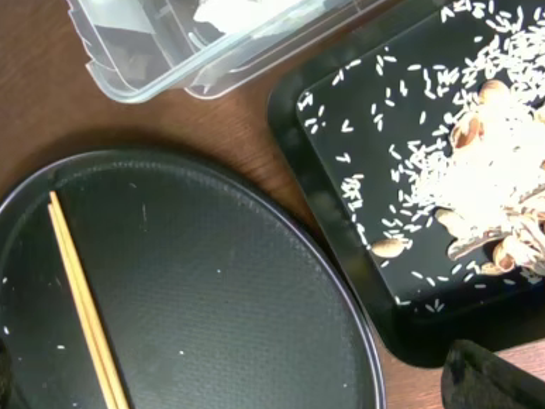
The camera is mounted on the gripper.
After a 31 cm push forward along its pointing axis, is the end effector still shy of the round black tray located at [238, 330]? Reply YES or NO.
NO
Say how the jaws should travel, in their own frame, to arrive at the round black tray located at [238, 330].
right 0.9 cm, then down 16.0 cm, then forward 19.4 cm
